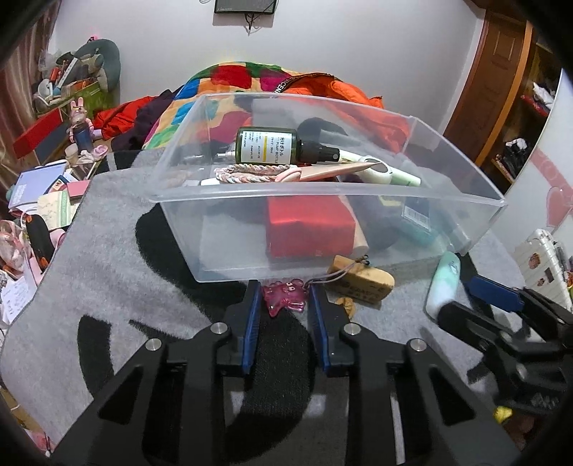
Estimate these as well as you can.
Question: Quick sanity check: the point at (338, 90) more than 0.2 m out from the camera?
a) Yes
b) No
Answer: a

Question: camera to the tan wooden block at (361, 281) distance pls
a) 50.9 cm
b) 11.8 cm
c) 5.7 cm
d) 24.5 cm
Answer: b

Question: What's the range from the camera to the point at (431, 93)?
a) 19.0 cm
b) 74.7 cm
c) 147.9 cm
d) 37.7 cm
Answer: c

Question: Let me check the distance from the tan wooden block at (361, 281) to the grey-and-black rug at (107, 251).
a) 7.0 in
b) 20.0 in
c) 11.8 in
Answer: a

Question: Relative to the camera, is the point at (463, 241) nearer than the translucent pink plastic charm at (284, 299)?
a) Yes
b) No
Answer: b

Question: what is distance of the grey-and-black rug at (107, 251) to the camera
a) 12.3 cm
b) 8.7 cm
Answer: a

